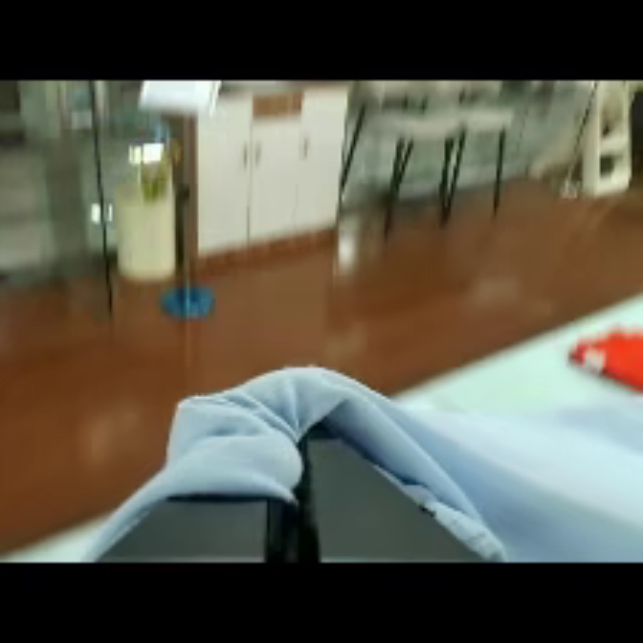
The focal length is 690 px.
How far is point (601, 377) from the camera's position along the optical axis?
1.289 meters

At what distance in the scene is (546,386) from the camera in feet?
4.110

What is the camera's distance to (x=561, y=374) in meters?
1.287
